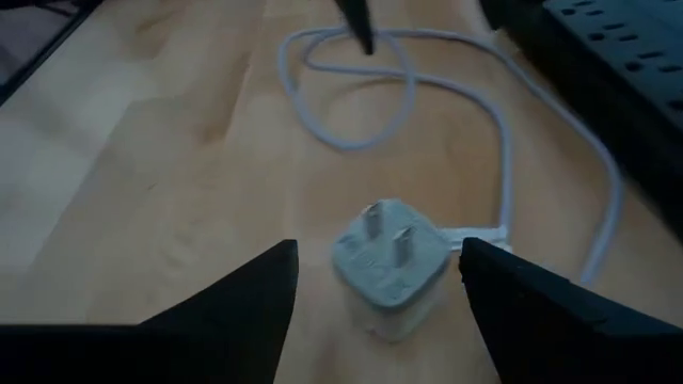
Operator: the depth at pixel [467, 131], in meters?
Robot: 0.194
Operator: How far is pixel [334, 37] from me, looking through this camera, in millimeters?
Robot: 280
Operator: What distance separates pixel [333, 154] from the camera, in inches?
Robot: 7.7
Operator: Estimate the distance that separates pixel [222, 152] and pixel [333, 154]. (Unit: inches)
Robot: 2.7
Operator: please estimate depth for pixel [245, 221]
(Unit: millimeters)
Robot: 174
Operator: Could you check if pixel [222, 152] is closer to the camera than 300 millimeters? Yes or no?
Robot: yes
